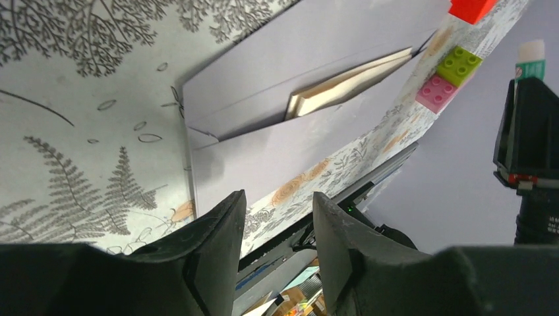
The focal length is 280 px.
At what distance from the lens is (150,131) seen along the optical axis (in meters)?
0.109

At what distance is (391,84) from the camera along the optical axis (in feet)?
0.813

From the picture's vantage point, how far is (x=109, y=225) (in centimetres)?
13.0

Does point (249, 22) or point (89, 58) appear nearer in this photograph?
point (89, 58)

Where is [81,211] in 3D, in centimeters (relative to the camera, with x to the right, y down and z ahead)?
(-8.0, 2.0, 11.2)

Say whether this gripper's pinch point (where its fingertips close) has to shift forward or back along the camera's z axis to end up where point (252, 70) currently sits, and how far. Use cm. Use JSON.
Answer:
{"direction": "back", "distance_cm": 2.7}

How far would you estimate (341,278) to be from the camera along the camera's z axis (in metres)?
0.072

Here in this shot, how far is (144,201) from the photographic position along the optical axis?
0.444 feet

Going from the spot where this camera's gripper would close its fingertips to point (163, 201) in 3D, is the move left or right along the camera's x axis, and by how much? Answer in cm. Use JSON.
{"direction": "left", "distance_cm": 5.8}

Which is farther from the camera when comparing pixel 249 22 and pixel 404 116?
pixel 404 116

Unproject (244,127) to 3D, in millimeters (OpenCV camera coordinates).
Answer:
(-19, -18, 149)

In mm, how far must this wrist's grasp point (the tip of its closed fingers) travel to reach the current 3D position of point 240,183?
45

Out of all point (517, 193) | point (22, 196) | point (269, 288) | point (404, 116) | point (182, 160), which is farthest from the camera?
point (269, 288)

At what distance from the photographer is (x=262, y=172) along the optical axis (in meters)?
0.198

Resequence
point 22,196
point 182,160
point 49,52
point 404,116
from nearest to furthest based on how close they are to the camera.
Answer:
point 49,52 < point 22,196 < point 182,160 < point 404,116

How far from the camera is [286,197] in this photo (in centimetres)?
27.9

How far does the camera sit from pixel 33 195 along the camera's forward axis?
94mm

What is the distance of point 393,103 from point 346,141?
81 millimetres

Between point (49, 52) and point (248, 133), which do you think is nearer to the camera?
point (49, 52)

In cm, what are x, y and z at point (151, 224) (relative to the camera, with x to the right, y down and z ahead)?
(-7.0, 3.4, 15.3)

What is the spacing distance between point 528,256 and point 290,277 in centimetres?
77.3

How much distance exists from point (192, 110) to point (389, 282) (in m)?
0.095

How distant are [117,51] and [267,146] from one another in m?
0.105

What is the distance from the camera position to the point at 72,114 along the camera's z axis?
0.084m

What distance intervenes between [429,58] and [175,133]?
0.893 ft

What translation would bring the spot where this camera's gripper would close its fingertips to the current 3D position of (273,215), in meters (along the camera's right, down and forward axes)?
(-0.005, 0.037, 0.141)

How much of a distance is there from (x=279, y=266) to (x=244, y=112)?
41.8 centimetres
